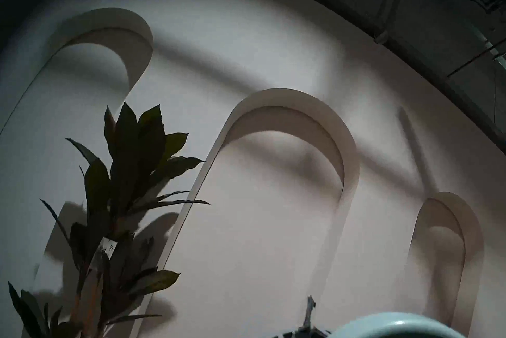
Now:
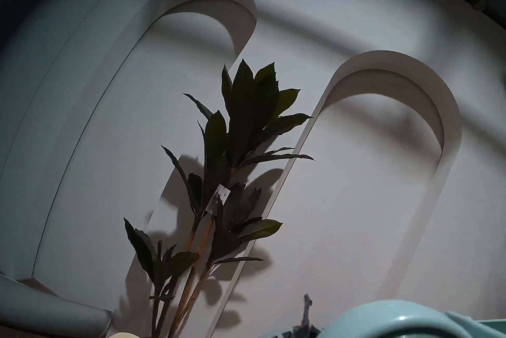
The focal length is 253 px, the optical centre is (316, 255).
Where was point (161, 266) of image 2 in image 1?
[48, 335]
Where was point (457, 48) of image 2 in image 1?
[355, 85]
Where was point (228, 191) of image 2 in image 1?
[114, 244]
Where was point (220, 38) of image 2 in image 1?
[117, 73]
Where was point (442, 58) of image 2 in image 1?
[339, 95]
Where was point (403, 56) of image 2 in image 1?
[301, 93]
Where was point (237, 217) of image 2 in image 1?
[127, 271]
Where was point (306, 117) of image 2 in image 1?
[199, 161]
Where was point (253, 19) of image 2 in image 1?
[150, 52]
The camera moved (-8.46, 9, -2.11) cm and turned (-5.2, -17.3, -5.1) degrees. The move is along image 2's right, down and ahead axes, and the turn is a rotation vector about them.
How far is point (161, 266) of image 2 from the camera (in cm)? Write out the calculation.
In image 1: (48, 335)
Lens distortion: too large to triangulate
Depth ≈ 95.1 cm
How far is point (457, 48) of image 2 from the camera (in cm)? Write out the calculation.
In image 1: (355, 85)
Lens distortion: too large to triangulate
Depth ≈ 132.6 cm
